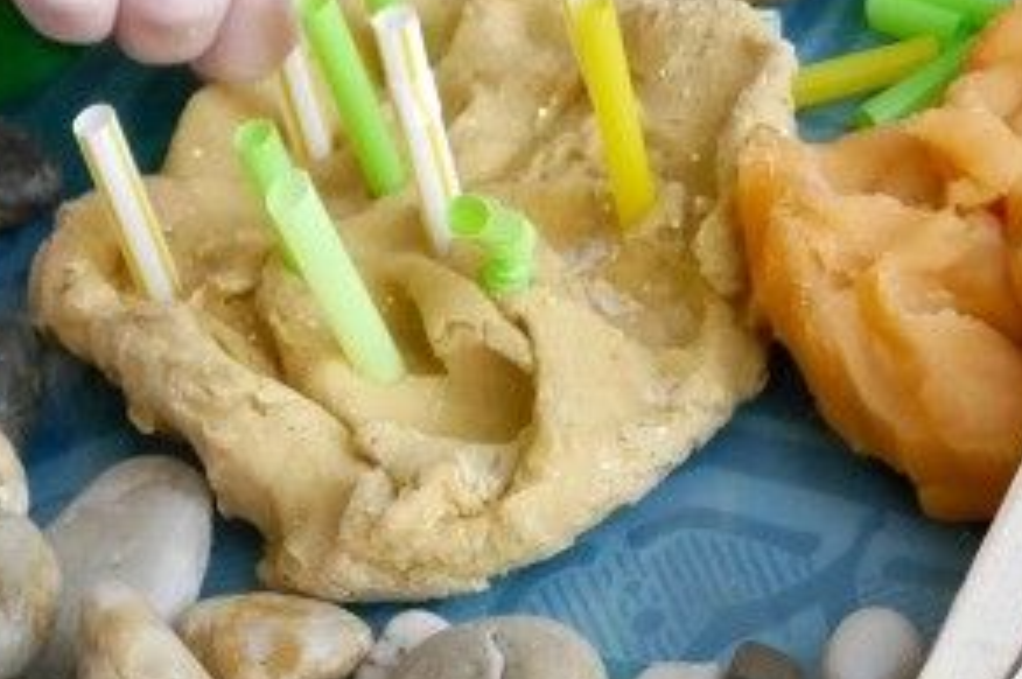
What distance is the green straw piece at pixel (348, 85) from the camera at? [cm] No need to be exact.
About 63 centimetres.
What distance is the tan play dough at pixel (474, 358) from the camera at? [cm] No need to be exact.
About 61 centimetres.
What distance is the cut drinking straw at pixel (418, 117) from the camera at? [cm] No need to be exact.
About 61 centimetres.
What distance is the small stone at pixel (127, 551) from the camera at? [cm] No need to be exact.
About 60 centimetres.
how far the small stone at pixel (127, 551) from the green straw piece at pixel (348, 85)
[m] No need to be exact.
About 0.07 metres.
